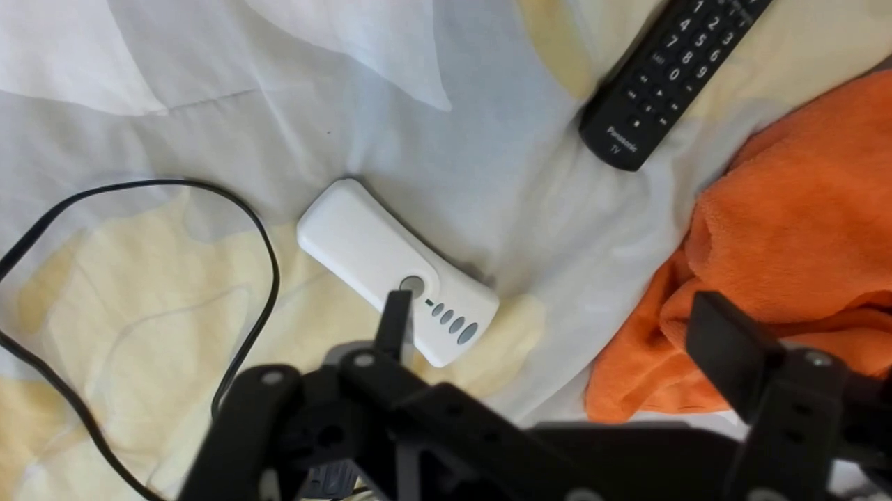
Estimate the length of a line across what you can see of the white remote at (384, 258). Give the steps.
True size ≈ 13.0 cm
Edges: (317, 198), (476, 340)
Apparent size = √((476 − 317)² + (340 − 198)²) = 213 px
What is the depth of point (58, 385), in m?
0.288
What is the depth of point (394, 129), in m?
0.278
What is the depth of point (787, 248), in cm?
30.5
